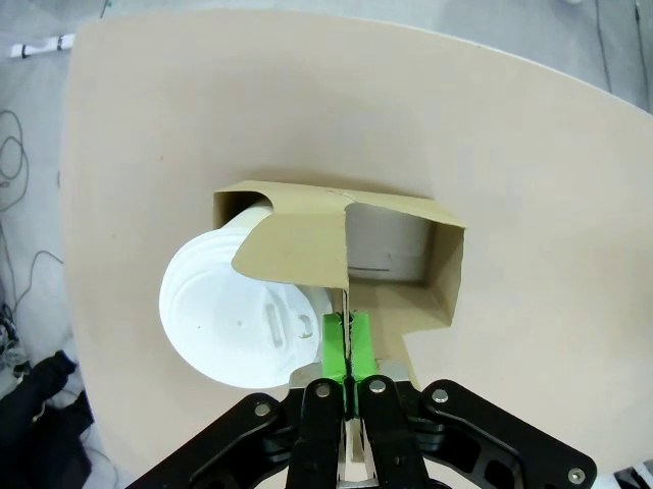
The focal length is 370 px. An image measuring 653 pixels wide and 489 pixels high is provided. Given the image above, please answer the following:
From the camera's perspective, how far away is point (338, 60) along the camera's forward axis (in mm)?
305

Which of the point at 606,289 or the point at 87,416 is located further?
the point at 87,416

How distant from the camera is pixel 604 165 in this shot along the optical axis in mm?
324

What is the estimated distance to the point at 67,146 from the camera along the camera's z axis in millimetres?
320

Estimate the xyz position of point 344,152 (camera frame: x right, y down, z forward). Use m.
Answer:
(0.016, -0.088, 0.327)

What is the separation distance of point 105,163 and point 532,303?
0.480 meters

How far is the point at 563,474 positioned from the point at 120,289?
0.411 meters

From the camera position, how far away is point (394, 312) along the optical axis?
1.012 feet

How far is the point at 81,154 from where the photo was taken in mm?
324

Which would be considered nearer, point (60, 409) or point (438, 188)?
point (438, 188)

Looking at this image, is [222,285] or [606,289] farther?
[606,289]

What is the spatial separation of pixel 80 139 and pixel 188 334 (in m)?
0.284

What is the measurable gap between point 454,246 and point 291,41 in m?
0.233

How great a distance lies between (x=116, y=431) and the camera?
1.370 ft

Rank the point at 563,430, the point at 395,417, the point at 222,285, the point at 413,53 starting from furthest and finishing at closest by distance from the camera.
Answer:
the point at 563,430, the point at 413,53, the point at 222,285, the point at 395,417

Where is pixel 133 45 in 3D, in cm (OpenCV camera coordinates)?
(-19.4, -20.6, 29.6)

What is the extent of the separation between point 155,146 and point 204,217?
8.7 centimetres

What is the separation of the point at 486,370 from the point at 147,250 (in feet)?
1.299

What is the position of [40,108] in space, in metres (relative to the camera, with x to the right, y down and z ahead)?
(-1.223, -0.606, 1.158)

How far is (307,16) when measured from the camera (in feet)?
0.965

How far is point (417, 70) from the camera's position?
1.006ft

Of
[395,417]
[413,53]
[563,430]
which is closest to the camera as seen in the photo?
[395,417]

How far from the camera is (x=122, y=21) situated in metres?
0.288
